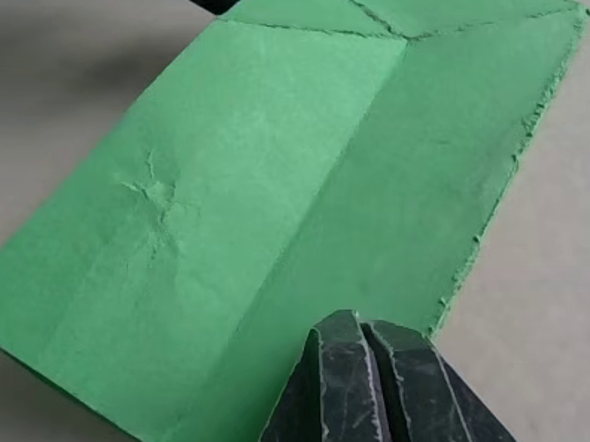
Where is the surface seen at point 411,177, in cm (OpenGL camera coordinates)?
(2.6, 0.9, -12.7)

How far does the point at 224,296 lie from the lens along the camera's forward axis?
0.113 metres

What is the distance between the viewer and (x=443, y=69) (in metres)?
0.143

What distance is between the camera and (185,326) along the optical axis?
0.109 m

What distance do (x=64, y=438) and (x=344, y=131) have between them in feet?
0.287

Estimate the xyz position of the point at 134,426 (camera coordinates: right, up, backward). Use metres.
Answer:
(-0.027, -0.035, -0.098)

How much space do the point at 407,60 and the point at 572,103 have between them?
0.134 feet

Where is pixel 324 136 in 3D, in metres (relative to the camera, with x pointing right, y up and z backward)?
(0.007, 0.020, -0.137)

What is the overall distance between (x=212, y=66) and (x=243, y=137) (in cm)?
1.9

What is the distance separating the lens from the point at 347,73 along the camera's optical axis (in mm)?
145

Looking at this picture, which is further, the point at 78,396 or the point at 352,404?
the point at 78,396

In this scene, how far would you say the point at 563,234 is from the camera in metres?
0.111

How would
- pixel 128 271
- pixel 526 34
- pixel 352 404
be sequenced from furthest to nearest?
pixel 526 34
pixel 128 271
pixel 352 404

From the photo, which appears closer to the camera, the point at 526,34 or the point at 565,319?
the point at 565,319

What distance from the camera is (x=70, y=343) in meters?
0.104

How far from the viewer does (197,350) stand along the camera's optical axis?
0.351 ft

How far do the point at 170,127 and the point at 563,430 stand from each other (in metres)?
0.096

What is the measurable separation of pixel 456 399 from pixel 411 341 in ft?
0.056

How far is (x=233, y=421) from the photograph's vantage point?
0.097 meters

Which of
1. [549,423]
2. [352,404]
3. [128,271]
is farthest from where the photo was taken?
[128,271]

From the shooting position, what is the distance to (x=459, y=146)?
0.424ft
